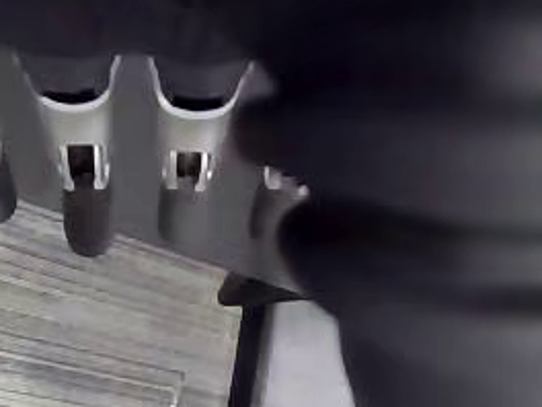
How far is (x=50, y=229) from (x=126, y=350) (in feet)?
0.501

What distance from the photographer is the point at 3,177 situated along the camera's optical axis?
0.451 ft

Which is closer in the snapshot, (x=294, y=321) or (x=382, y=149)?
(x=382, y=149)

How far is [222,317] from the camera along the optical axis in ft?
2.418

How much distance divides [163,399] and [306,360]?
0.166 meters

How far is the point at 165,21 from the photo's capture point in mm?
78

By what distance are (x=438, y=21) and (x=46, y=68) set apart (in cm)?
7.9

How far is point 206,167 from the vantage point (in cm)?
13.8

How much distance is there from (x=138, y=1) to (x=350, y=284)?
0.131 feet

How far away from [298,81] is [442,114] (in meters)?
0.016

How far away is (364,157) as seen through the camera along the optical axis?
64mm

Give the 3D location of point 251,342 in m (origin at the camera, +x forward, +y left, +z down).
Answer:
(0.747, 0.023, 0.167)

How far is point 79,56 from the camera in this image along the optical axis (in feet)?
0.283

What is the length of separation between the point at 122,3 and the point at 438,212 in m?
0.043

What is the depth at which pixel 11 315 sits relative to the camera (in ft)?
1.850

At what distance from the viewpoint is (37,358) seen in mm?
573

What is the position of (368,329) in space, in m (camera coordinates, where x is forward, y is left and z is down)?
(0.071, -0.011, 0.014)

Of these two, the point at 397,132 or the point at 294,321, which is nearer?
the point at 397,132

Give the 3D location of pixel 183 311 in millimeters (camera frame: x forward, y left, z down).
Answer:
(701, 99, 122)

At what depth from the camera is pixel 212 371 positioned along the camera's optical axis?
0.713m
